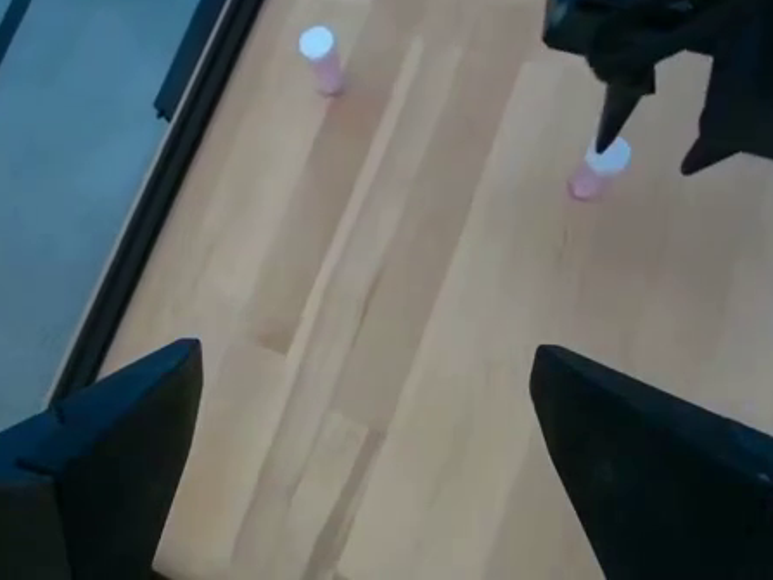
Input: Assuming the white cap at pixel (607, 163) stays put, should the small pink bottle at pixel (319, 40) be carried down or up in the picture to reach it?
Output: Down.
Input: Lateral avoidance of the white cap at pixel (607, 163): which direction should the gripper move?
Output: Left.
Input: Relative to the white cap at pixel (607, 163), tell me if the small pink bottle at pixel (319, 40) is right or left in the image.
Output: Left.
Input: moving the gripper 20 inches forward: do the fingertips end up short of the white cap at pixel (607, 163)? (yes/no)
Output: No.
